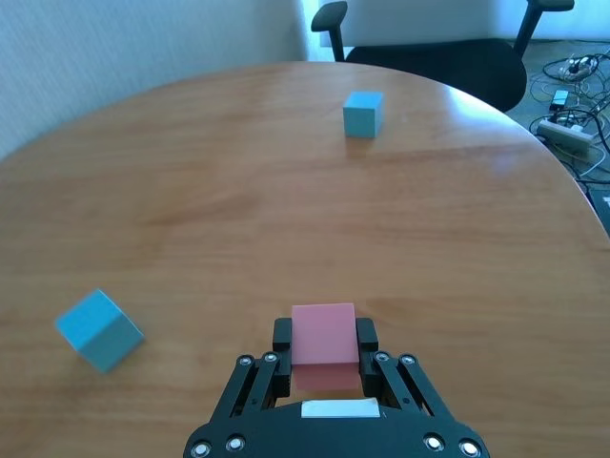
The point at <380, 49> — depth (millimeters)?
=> Looks like 1290 mm.
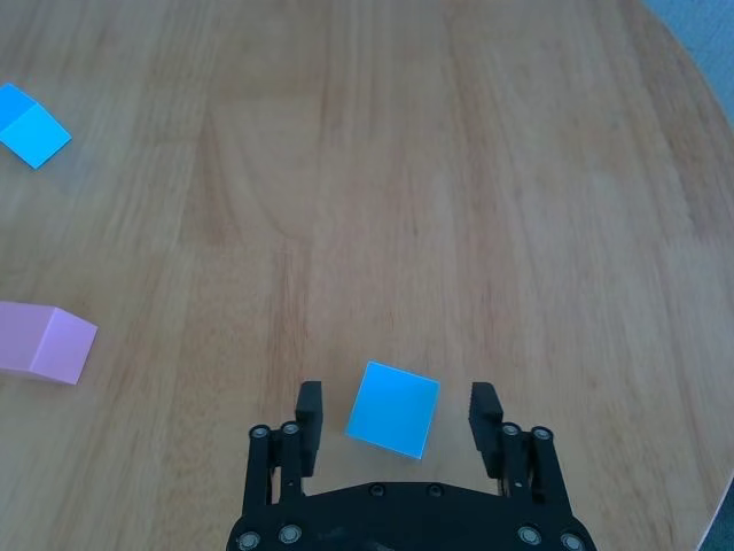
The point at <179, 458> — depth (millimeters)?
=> Looks like 204 mm.
